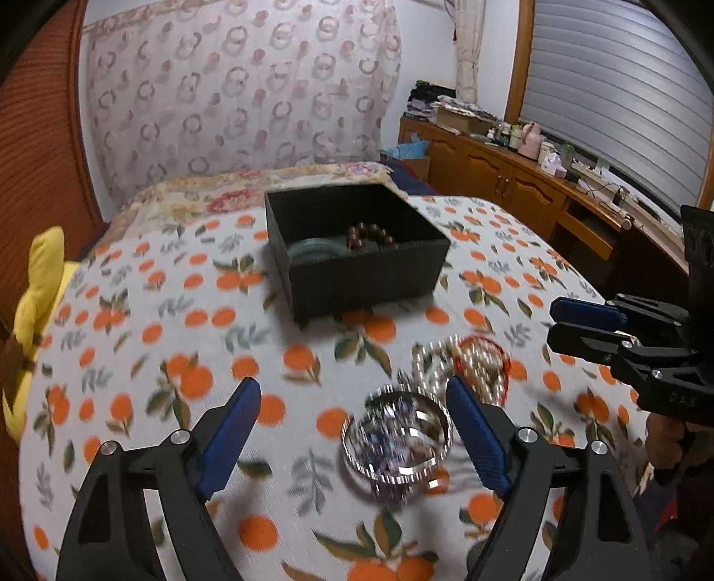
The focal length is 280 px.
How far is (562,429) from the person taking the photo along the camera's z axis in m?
0.150

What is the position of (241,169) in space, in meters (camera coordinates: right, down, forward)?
(-0.855, -0.912, 1.823)

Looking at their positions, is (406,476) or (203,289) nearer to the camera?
(406,476)

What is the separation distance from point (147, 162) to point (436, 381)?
2228 mm

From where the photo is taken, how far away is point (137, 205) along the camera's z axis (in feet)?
2.882

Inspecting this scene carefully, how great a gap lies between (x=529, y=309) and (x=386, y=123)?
89.12 inches

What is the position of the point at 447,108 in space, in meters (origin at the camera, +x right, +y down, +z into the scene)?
(0.604, -1.224, 1.514)

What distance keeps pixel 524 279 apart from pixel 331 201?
0.785 feet

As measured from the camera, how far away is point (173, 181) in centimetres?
107.7

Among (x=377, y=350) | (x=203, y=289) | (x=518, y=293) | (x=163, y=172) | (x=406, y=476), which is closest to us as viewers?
(x=406, y=476)

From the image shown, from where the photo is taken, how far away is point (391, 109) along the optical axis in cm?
194.9

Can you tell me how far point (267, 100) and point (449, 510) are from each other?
2.174 m

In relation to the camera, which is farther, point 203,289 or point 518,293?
point 518,293

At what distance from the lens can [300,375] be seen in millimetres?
175

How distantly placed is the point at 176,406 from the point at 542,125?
2192 mm

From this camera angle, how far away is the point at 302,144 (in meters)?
1.893

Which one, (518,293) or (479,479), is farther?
(518,293)

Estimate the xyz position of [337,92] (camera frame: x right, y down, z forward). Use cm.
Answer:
(-13.8, -148.0, 169.9)

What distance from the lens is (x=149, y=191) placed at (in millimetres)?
983

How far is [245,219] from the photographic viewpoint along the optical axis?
32.4cm

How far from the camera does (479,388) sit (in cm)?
15.4

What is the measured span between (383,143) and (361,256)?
2.299m

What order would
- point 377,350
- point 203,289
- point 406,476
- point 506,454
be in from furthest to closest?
point 203,289 > point 377,350 > point 406,476 > point 506,454
